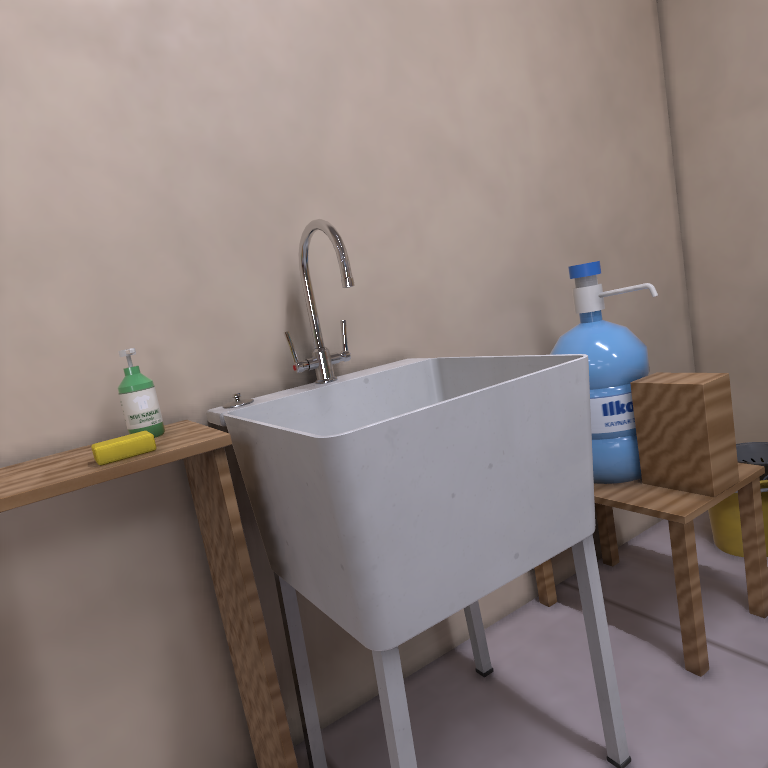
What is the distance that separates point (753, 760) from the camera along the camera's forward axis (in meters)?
1.128

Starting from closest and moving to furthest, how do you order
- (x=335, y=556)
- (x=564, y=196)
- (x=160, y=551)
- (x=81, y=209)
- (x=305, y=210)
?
(x=335, y=556) < (x=81, y=209) < (x=160, y=551) < (x=305, y=210) < (x=564, y=196)

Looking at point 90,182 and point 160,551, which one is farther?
point 160,551

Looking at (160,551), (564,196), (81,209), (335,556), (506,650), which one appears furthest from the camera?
(564,196)

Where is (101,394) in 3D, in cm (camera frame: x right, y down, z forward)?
(-57.0, 2.1, 114.3)

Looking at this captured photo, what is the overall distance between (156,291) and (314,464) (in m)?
0.627

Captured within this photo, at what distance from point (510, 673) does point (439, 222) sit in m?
1.236

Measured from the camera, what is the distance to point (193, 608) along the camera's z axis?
1.251 meters

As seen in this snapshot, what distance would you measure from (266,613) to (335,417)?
500 mm

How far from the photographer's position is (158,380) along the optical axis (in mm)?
1200

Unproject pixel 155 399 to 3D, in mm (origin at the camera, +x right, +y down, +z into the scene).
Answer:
(-433, 29, 1075)

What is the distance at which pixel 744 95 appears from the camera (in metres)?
1.931

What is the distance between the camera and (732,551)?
1.860m

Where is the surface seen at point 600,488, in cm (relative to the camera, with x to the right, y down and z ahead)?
(58.9, 28.4, 154.2)

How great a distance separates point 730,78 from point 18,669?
262.4cm

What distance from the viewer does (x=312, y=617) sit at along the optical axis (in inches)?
55.40

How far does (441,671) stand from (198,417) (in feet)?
3.177

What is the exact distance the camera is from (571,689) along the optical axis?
4.618 feet

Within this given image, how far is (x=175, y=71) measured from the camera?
3.946ft

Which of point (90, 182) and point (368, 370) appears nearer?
point (90, 182)

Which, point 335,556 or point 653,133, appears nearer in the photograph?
point 335,556

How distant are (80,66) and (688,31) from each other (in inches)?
79.62

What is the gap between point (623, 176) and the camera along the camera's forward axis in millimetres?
2017
